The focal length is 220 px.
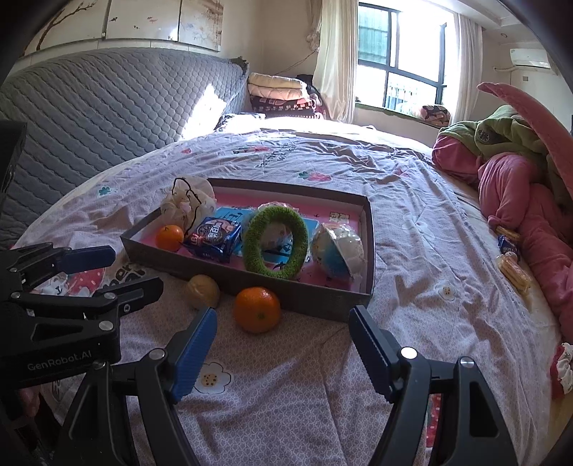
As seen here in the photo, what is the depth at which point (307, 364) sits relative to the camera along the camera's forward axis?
0.155m

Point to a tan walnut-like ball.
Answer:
(202, 291)

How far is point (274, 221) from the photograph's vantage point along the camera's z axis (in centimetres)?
22.0

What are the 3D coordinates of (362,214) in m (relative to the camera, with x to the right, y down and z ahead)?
(0.124, -0.057, 0.332)

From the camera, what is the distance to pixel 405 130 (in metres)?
2.185

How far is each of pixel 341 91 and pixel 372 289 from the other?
2.691m

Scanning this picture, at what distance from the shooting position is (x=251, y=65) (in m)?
1.774

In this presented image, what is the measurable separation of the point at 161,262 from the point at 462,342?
338mm

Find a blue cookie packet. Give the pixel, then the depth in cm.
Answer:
(215, 238), 23.5 cm

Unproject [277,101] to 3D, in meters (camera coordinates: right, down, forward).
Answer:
(-0.058, -1.303, 1.603)

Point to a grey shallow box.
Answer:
(322, 296)

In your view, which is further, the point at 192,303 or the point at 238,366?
the point at 192,303

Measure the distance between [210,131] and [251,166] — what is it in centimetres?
91.8

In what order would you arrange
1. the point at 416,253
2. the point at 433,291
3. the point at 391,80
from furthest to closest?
the point at 391,80 > the point at 416,253 > the point at 433,291

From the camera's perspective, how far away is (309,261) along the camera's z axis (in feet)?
0.806

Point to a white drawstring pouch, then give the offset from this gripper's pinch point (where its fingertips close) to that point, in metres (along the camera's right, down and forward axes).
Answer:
[186, 199], offset (-0.146, -0.113, 0.169)

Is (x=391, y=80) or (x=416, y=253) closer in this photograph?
(x=416, y=253)

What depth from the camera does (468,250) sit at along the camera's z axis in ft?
0.888

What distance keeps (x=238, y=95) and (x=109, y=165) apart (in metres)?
1.222

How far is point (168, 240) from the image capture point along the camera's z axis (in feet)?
0.791

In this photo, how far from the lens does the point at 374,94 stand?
2493mm

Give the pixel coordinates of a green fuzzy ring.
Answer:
[276,246]
